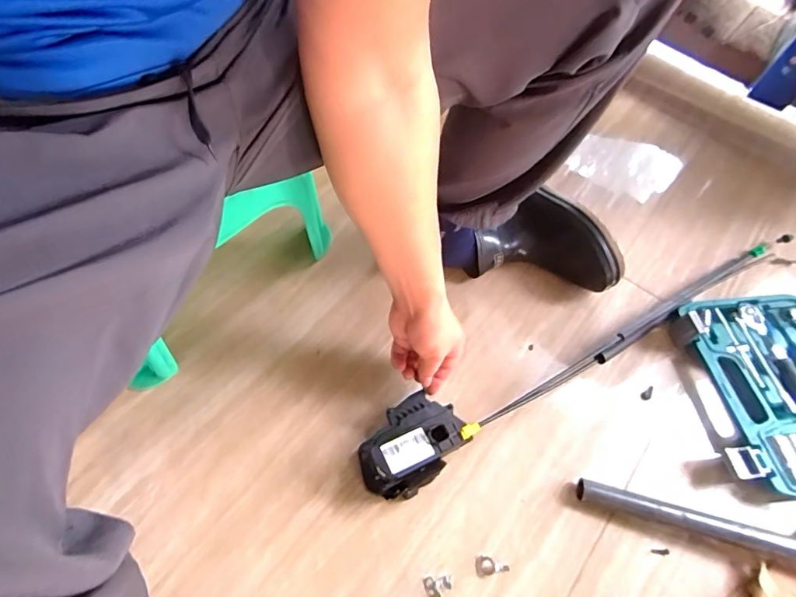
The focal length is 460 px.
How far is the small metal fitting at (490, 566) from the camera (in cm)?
50.3
